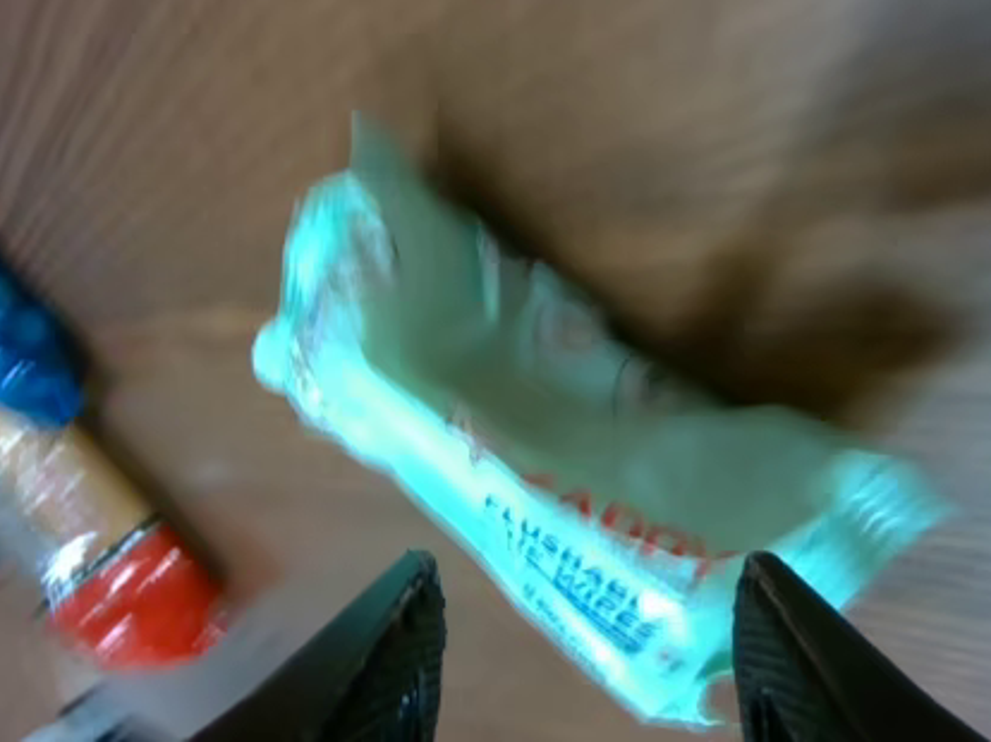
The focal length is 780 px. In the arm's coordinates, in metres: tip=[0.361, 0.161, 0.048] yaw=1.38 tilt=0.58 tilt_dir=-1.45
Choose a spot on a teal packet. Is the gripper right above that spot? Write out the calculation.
Teal packet: at (609, 487)
Spot straight below the gripper: (760, 352)
Error right in the picture ≈ -0.009 m
Error up in the picture ≈ -0.007 m
Picture right, in the arm's axes = (cos(yaw), sin(yaw)) = (cos(1.38), sin(1.38)) = (0.190, 0.982)
Picture up, in the arm's axes = (-sin(yaw), cos(yaw)) = (-0.982, 0.190)
Move = error right · picture right + error up · picture up = -0.009 · (0.190, 0.982) + (-0.007) · (-0.982, 0.190) = (0.005, -0.010) m
Goal = tip + move = (0.361, 0.161) + (0.005, -0.010) = (0.366, 0.151) m
Length of the move = √(0.005² + (-0.010)²) = 0.011 m
Lined up (within 0.02 m)? 0.011 < 0.02, so yes
